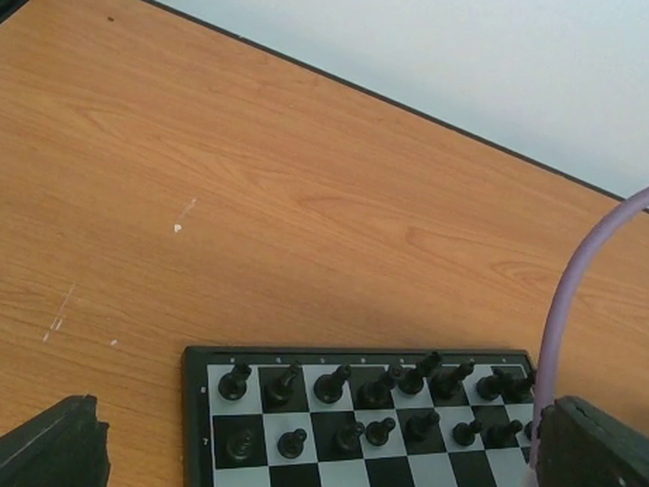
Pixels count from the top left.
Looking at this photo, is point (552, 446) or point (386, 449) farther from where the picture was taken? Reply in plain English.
Point (386, 449).
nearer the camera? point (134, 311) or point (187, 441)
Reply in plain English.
Closer: point (187, 441)
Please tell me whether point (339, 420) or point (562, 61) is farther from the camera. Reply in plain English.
Point (562, 61).
